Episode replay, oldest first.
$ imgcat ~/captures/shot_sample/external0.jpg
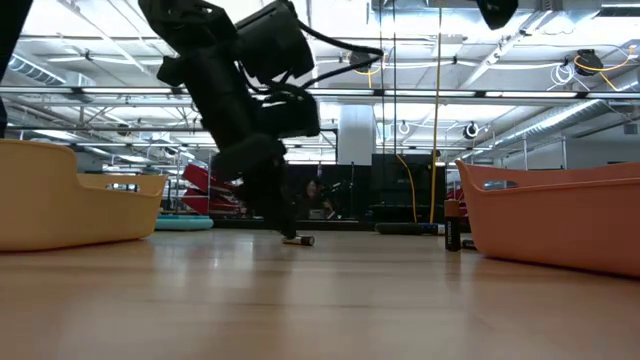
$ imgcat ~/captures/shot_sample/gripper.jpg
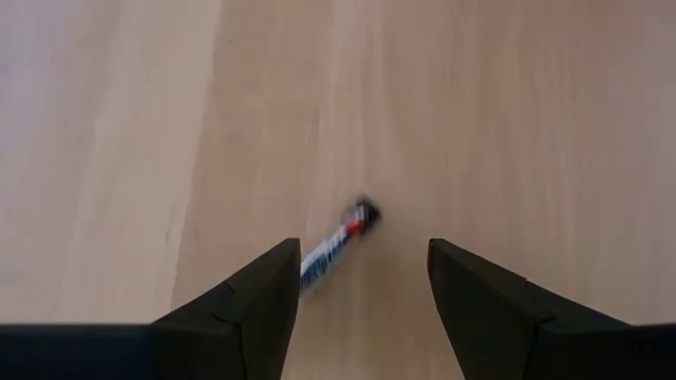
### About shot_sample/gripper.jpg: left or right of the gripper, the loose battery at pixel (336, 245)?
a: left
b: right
a

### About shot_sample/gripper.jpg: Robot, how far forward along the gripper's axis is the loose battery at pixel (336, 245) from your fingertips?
1.9 cm

